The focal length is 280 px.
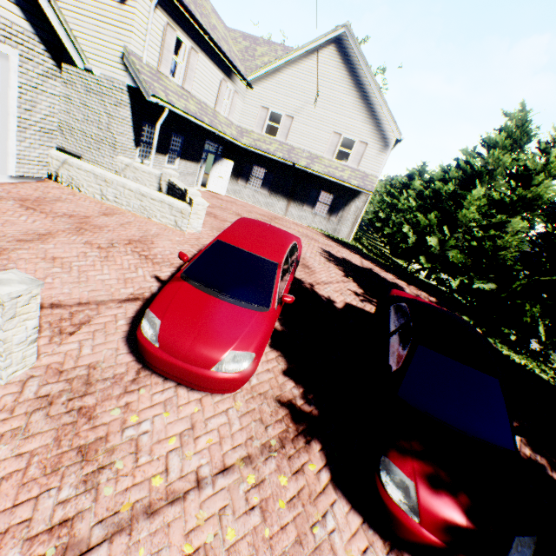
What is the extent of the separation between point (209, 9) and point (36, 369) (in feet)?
72.6

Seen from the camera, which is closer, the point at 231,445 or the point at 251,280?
the point at 231,445

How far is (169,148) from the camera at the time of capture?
43.3ft

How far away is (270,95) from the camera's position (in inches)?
703

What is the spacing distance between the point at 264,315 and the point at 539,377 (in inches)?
337

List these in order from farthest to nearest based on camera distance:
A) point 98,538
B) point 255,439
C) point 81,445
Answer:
point 255,439
point 81,445
point 98,538

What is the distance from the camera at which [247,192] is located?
65.1 ft

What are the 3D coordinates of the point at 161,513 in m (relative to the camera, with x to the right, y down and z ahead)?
(-1.21, 2.45, 2.89)

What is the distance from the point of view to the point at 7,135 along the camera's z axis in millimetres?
7195

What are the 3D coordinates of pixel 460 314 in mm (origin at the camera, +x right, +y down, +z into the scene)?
(6833, 1386, 10438)

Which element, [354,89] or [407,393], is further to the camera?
[354,89]

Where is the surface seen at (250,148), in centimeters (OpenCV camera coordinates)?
(-176, -834, 1784)

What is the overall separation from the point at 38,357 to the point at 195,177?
47.8 ft

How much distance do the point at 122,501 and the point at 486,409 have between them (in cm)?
464

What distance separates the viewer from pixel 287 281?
560cm

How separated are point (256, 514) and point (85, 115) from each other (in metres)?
13.3

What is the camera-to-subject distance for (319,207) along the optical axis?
2286 cm

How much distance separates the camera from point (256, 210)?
17.8 metres

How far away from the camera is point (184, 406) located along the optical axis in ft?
12.9

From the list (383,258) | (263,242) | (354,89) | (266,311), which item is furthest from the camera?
(383,258)

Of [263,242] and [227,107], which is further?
[227,107]

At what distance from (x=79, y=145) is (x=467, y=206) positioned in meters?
21.3

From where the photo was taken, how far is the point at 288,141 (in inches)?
722
